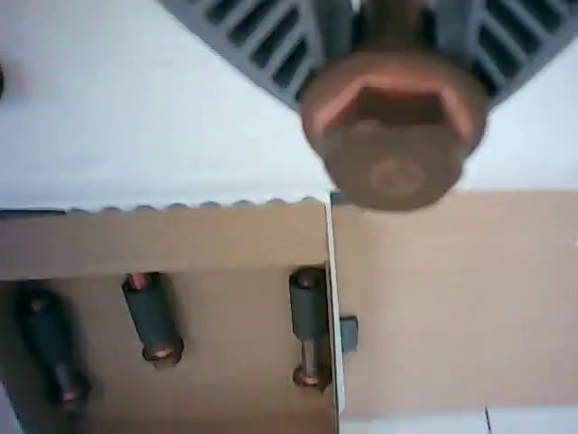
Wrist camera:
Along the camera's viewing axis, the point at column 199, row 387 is 12 inches out.
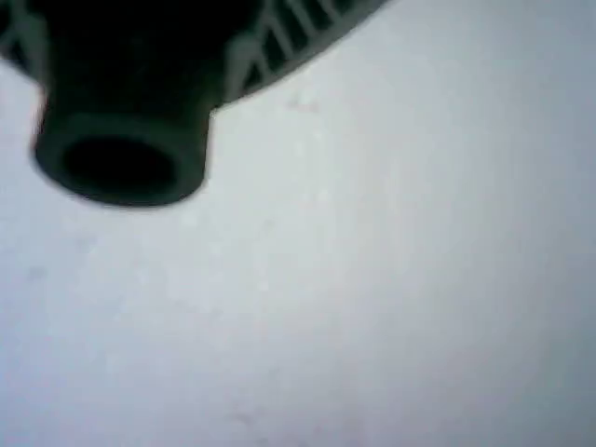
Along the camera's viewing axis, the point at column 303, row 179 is 9 inches out.
